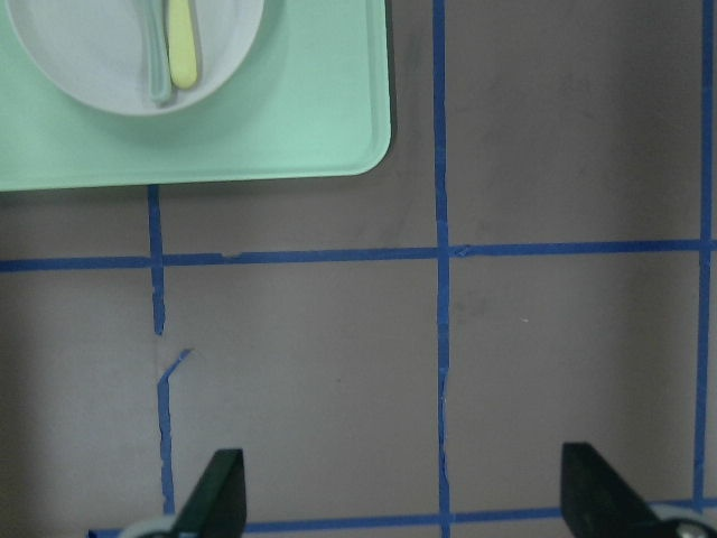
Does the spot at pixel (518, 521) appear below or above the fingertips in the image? below
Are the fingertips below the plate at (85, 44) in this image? yes
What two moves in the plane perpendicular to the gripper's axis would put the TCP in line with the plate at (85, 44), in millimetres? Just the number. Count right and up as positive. -238, 214
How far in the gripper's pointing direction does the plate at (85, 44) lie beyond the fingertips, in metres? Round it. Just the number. 0.28
